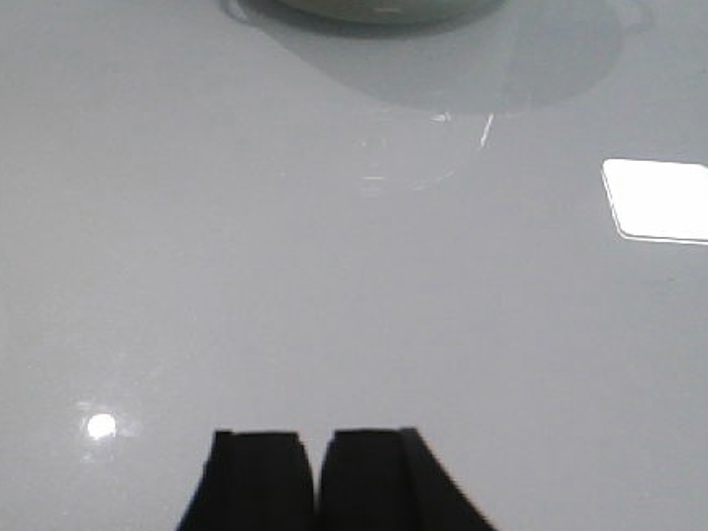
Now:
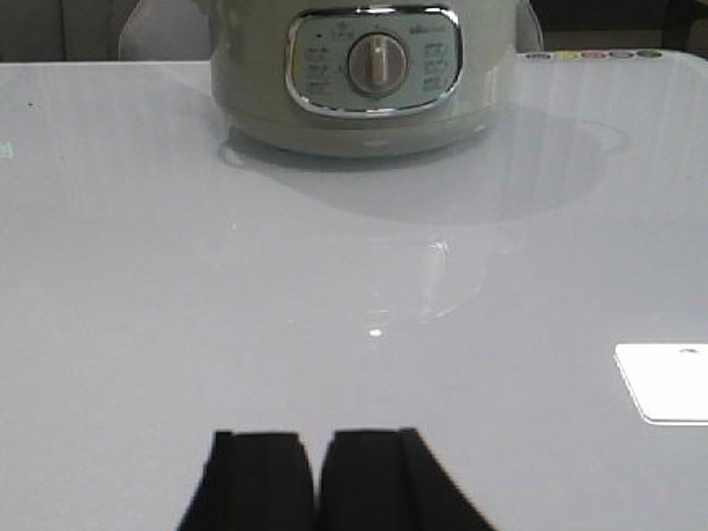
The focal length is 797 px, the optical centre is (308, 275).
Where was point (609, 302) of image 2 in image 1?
[601, 217]
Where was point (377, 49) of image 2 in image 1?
out of view
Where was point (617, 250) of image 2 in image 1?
[618, 156]
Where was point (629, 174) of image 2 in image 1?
[644, 61]
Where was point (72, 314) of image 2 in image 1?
[76, 196]
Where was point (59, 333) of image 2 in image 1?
[64, 218]
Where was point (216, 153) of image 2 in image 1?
[219, 1]
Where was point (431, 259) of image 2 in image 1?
[433, 154]
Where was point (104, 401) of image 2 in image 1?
[112, 298]
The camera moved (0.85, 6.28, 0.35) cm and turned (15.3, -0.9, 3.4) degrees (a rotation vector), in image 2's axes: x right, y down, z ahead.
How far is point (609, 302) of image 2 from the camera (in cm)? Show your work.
Match in image 1: (601, 217)
Lens distortion: small
Corrected for the turn = (601, 217) rotated by (-15.3, 0.9, -3.4) degrees = (622, 414)
Shift in y = 414 − 302 = 112 px
Pixels from centre = 414 − 275 = 139 px
Depth = (focal length × move down − pixels from centre × move ahead) ÷ shift = (797 × 6.28 − 139 × 0.35) ÷ 112 = (5005.16 − 48.65) ÷ 112 = 4956.51 ÷ 112 = 44.3 cm
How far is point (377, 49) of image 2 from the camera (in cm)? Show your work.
Match in image 1: out of view, so can't triangulate
Depth ≈ 53.4 cm
